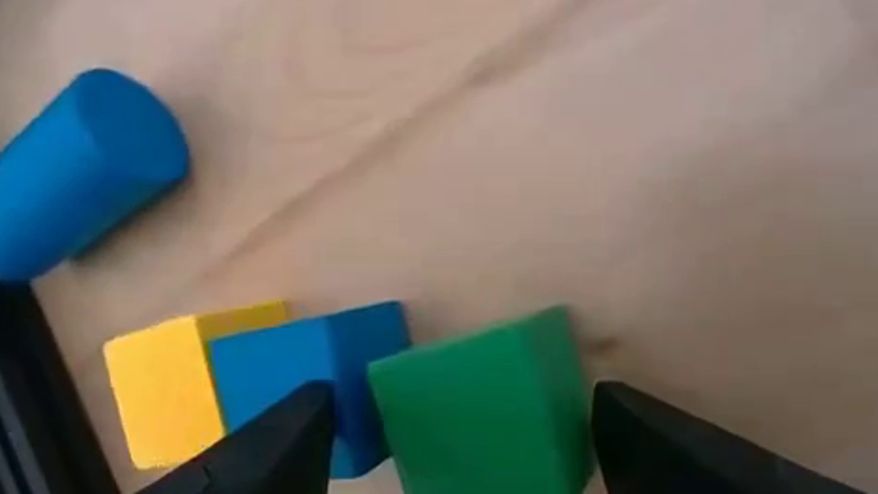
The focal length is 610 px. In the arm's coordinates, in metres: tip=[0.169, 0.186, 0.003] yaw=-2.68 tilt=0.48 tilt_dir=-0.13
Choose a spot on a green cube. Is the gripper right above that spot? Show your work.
Green cube: at (480, 395)
Going straight down, the gripper lands at: (459, 417)
Error right in the picture ≈ 0.007 m
Error up in the picture ≈ 0.007 m
Picture right, in the arm's axes = (cos(yaw), sin(yaw)) = (cos(-2.68), sin(-2.68)) = (-0.895, -0.445)
Picture up, in the arm's axes = (-sin(yaw), cos(yaw)) = (0.445, -0.895)
Move = error right * picture right + error up * picture up = 0.007 * (-0.895, -0.445) + 0.007 * (0.445, -0.895) = (-0.003, -0.009) m
Goal = tip + move = (0.169, 0.186) + (-0.003, -0.009) = (0.166, 0.177) m
Distance to move = sqrt((-0.003)^2 + (-0.009)^2) = 0.009 m
Lined up (within 0.02 m)? 0.009 < 0.02, so yes
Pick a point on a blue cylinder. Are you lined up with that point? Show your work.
Blue cylinder: at (96, 158)
Going straight down, the gripper lands at: (459, 417)
Error right in the picture ≈ -0.082 m
Error up in the picture ≈ 0.051 m
Picture right, in the arm's axes = (cos(yaw), sin(yaw)) = (cos(-2.68), sin(-2.68)) = (-0.895, -0.445)
Picture up, in the arm's axes = (-sin(yaw), cos(yaw)) = (0.445, -0.895)
Move = error right * picture right + error up * picture up = -0.082 * (-0.895, -0.445) + 0.051 * (0.445, -0.895) = (0.096, -0.009) m
Goal = tip + move = (0.169, 0.186) + (0.096, -0.009) = (0.265, 0.177) m
Distance to move = sqrt(0.096^2 + (-0.009)^2) = 0.096 m
Lined up (within 0.02 m)? 0.096 >= 0.02, so no
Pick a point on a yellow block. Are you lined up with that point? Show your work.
Yellow block: at (160, 373)
Going straight down, the gripper lands at: (459, 417)
Error right in the picture ≈ -0.063 m
Error up in the picture ≈ 0.004 m
Picture right, in the arm's axes = (cos(yaw), sin(yaw)) = (cos(-2.68), sin(-2.68)) = (-0.895, -0.445)
Picture up, in the arm's axes = (-sin(yaw), cos(yaw)) = (0.445, -0.895)
Move = error right * picture right + error up * picture up = -0.063 * (-0.895, -0.445) + 0.004 * (0.445, -0.895) = (0.058, 0.024) m
Goal = tip + move = (0.169, 0.186) + (0.058, 0.024) = (0.227, 0.210) m
Distance to move = sqrt(0.058^2 + 0.024^2) = 0.063 m
Lined up (within 0.02 m)? 0.063 >= 0.02, so no
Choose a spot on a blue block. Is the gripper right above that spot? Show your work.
Blue block: at (321, 348)
Going straight down, the gripper lands at: (459, 417)
Error right in the picture ≈ -0.021 m
Error up in the picture ≈ 0.013 m
Picture right, in the arm's axes = (cos(yaw), sin(yaw)) = (cos(-2.68), sin(-2.68)) = (-0.895, -0.445)
Picture up, in the arm's axes = (-sin(yaw), cos(yaw)) = (0.445, -0.895)
Move = error right * picture right + error up * picture up = -0.021 * (-0.895, -0.445) + 0.013 * (0.445, -0.895) = (0.025, -0.002) m
Goal = tip + move = (0.169, 0.186) + (0.025, -0.002) = (0.194, 0.184) m
Distance to move = sqrt(0.025^2 + (-0.002)^2) = 0.025 m
Lined up (within 0.02 m)? 0.025 >= 0.02, so no
